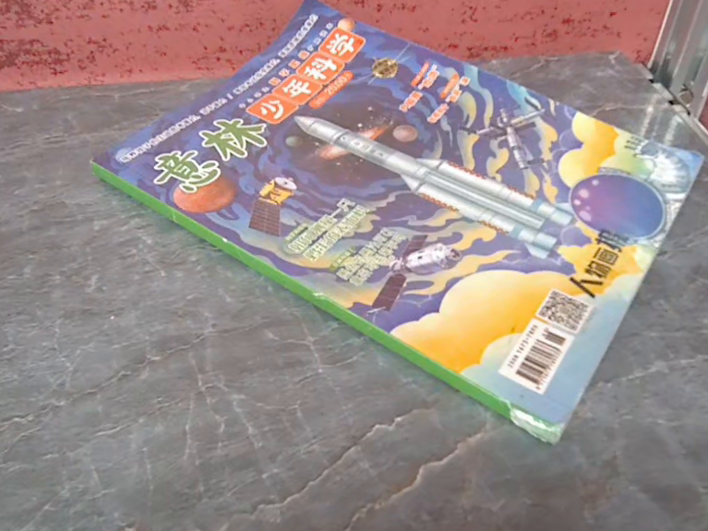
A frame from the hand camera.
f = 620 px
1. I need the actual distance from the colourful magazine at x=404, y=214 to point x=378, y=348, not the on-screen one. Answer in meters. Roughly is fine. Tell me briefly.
Around 0.07 metres.
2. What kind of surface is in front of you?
It is a grey surface with a stone-like, veined look.
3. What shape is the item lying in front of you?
Flat and rectangular
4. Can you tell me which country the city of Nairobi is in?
Nairobi is in Kenya.
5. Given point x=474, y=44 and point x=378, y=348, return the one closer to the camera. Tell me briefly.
Point x=378, y=348.
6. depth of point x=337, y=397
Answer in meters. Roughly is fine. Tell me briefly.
Depth: 0.24 metres.
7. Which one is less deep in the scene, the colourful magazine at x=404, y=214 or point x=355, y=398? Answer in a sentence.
Point x=355, y=398 is nearer.
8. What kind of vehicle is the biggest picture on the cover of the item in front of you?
A white rocket
